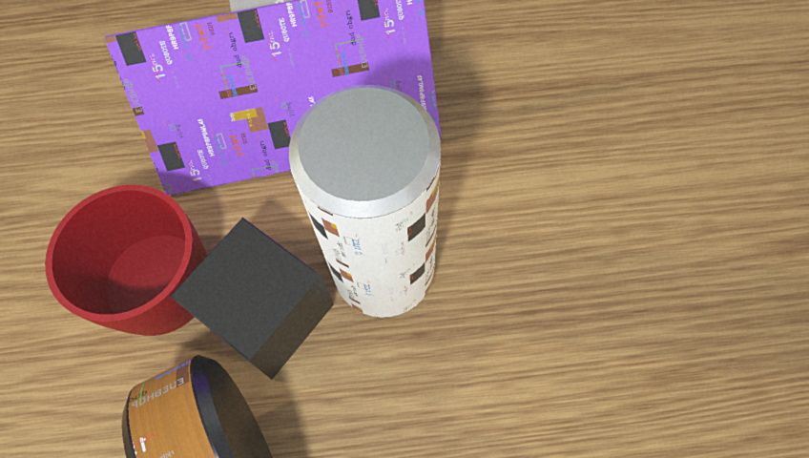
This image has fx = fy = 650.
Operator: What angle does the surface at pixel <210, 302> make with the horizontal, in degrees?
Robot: 0
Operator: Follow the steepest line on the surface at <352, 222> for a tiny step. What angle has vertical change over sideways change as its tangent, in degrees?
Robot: 90
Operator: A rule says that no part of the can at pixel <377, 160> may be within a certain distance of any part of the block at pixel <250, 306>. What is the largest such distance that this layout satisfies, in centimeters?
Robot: 0.5
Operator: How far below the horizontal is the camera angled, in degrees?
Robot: 67
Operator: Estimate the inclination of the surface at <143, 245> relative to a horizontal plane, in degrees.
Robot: 1
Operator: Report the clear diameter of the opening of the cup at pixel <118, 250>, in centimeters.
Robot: 6.2
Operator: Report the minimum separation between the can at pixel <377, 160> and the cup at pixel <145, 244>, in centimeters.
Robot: 6.0
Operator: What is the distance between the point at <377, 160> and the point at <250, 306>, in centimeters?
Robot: 10.8
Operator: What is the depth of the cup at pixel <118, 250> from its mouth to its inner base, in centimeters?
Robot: 4.6
